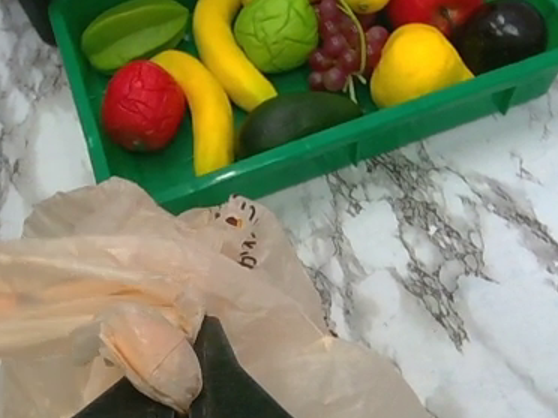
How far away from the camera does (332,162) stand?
45.8 cm

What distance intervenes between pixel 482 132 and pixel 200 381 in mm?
437

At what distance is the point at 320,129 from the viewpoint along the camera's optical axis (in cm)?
43.5

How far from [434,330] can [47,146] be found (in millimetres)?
352

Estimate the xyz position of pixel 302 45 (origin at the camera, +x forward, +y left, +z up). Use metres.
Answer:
(0.489, -0.018, 0.131)

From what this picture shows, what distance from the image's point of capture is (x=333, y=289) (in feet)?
1.396

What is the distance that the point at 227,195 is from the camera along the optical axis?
426mm

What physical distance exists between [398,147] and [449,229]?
8.1cm

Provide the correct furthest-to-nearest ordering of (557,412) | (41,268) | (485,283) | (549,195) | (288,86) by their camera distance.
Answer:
(288,86) > (549,195) > (485,283) > (557,412) > (41,268)

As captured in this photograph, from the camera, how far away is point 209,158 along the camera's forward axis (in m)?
0.448

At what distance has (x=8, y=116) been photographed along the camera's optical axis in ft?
1.728

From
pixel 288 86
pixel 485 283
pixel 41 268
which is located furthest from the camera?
pixel 288 86

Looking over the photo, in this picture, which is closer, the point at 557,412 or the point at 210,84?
the point at 557,412

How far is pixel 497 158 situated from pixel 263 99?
187 millimetres

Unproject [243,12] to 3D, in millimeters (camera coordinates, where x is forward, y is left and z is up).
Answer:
(493, 30, 160)

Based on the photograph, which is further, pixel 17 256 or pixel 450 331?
pixel 450 331

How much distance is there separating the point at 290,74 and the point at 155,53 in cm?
12.0

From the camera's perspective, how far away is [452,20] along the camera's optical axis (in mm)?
493

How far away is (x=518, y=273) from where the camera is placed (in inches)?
16.75

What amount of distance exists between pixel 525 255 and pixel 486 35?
16.7 cm

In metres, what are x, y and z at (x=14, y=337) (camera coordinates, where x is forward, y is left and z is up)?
(0.134, 0.063, -0.031)

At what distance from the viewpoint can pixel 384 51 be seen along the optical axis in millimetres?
459

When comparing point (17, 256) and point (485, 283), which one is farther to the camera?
point (485, 283)
